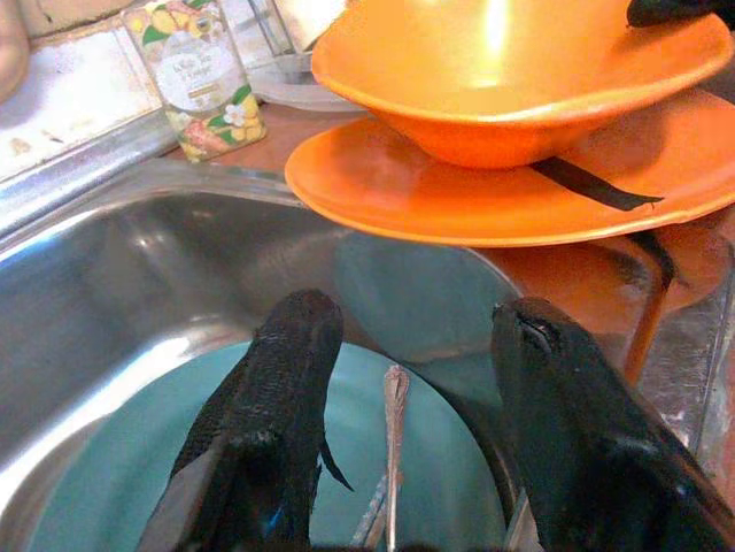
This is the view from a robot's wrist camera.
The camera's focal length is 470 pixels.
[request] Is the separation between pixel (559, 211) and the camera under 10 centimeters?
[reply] No.
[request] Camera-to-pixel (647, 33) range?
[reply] Approx. 23.5 centimeters.
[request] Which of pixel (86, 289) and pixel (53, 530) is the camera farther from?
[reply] Pixel (86, 289).
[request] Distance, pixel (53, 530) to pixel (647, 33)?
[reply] Approx. 39.0 centimeters.
